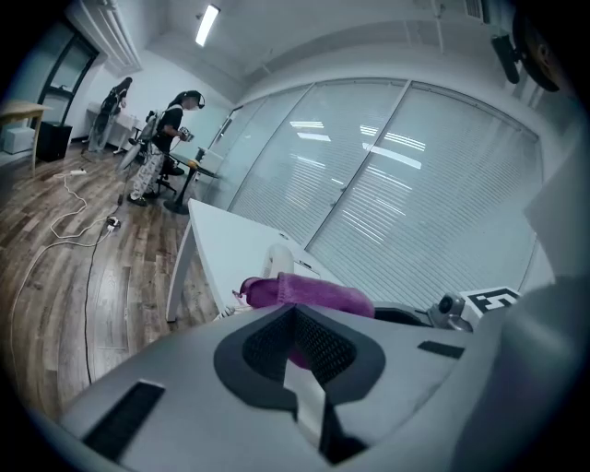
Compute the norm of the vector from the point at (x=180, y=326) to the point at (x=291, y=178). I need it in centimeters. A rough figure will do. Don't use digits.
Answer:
One hundred twenty-eight centimetres
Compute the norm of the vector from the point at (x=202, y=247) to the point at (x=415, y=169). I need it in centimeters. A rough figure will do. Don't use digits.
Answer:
Ninety-eight centimetres
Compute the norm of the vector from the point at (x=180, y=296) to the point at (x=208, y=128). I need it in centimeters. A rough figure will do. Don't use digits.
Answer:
Four hundred twenty-two centimetres
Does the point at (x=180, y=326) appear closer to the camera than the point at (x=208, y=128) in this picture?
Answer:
Yes
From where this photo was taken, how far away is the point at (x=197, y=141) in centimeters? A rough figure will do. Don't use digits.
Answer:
Two hundred eighty-three centimetres
